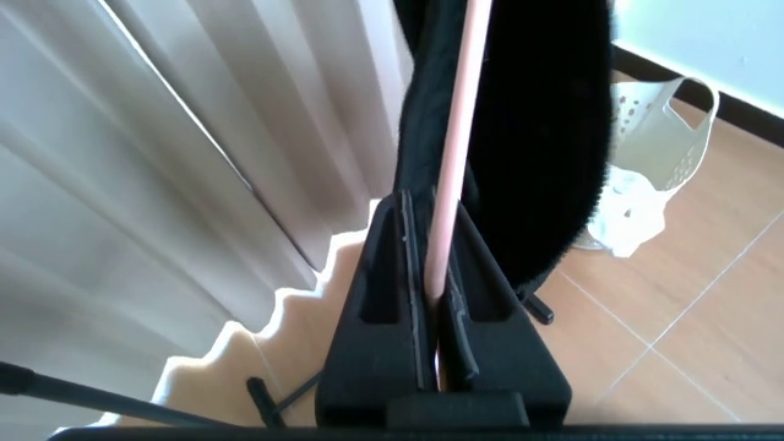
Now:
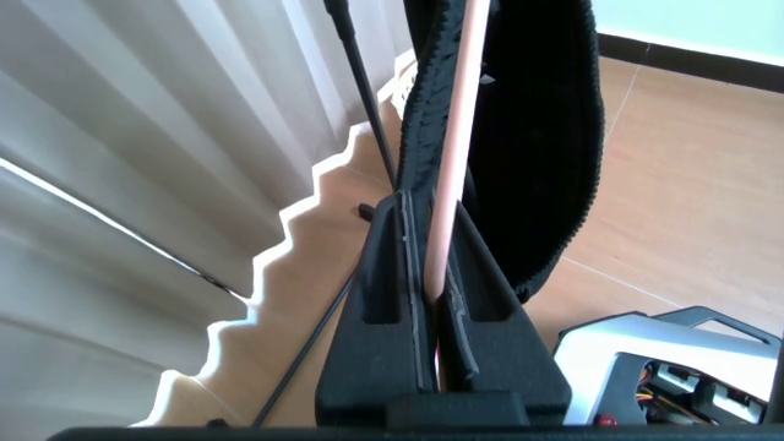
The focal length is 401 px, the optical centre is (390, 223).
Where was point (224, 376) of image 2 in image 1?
[278, 342]
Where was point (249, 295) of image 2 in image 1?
[320, 270]
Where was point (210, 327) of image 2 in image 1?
[278, 291]
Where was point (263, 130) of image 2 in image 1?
[388, 124]
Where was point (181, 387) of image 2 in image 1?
[239, 340]
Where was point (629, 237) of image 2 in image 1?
[749, 359]
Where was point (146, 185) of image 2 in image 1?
[271, 147]
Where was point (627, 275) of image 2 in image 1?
[734, 401]
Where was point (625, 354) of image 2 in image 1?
out of view
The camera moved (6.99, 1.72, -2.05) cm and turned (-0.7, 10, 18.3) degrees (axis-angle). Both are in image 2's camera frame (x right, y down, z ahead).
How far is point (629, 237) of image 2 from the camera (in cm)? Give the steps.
In image 1: (749, 359)
Lens distortion: small
Without the rotation = (749, 359) rotated by (0.7, -10, -18.3) degrees = (658, 243)
Parallax in x = 658 - 629 = 29 px
Pixels from centre = 658 - 390 = 268 px
Depth = (focal length · move right - pixels from centre · move ahead) / parallax = (401 · 6.99 - 268 · (-2.05)) / 29 = (2802.99 - (-549.4)) / 29 = 3352.39 / 29 = 115.6 cm
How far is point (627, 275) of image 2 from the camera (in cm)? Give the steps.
In image 1: (734, 401)
Lens distortion: small
Without the rotation = (734, 401) rotated by (0.7, -10, -18.3) degrees = (658, 282)
Parallax in x = 658 - 627 = 31 px
Pixels from centre = 658 - 390 = 268 px
Depth = (focal length · move right - pixels from centre · move ahead) / parallax = (401 · 6.99 - 268 · (-2.05)) / 31 = (2802.99 - (-549.4)) / 31 = 3352.39 / 31 = 108.1 cm
